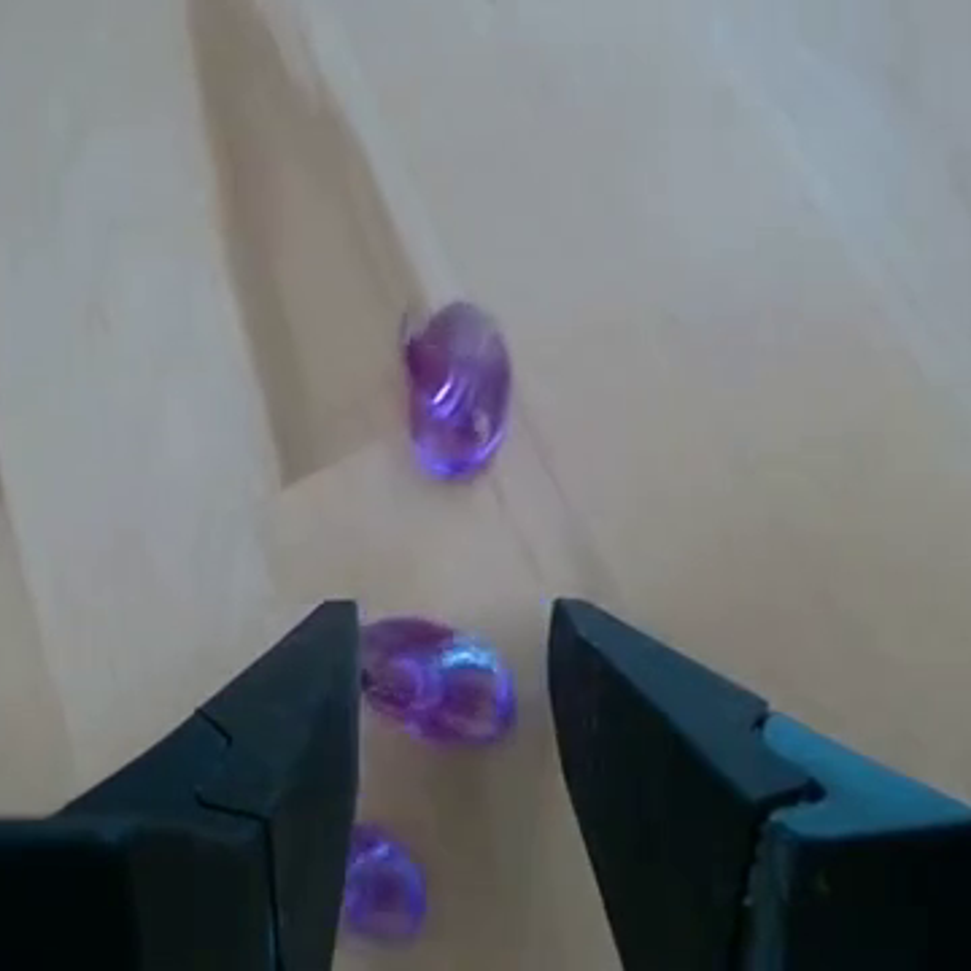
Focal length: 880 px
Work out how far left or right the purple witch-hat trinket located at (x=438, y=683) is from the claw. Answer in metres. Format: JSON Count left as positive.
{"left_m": 0.003}
